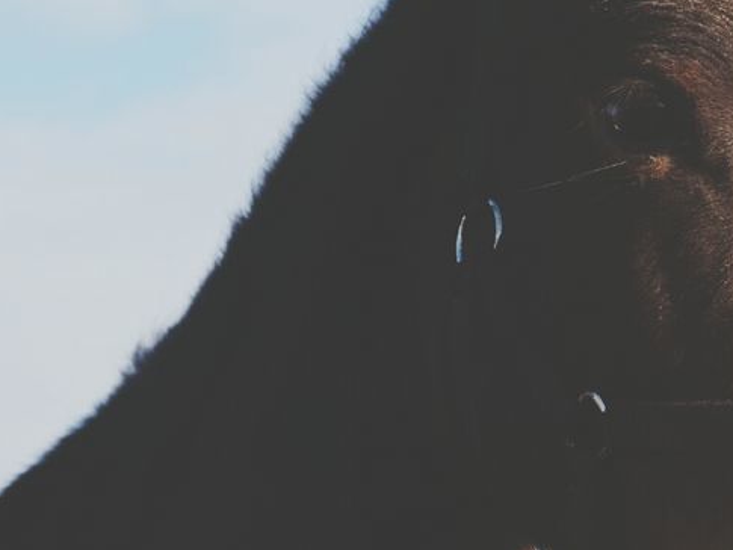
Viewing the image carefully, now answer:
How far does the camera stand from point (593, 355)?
2.31 metres

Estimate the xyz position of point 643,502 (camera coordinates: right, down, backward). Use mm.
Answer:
(367, 303, -2269)

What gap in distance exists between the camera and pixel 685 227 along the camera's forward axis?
87.4 inches

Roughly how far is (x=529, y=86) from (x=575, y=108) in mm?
110

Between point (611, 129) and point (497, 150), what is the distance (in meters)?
0.21

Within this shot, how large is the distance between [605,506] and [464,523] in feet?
0.94

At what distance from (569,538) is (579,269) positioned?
14.8 inches

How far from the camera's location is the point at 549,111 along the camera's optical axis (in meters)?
2.42

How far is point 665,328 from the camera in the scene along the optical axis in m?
2.23

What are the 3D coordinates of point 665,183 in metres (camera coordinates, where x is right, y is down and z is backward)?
(0.39, -0.12, -2.25)

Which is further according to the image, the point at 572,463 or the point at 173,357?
the point at 173,357

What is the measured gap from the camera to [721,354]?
2178 millimetres

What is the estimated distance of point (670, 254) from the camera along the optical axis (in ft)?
7.30

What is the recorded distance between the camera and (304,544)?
100 inches

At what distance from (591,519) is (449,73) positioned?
2.56 feet

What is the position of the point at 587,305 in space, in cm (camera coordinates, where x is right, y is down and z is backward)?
(30, 4, -232)

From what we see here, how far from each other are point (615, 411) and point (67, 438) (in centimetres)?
125

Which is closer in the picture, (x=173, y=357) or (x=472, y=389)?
(x=472, y=389)

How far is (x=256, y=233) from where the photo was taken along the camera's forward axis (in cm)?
291

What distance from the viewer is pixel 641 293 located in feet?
7.39

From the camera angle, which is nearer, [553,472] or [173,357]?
[553,472]
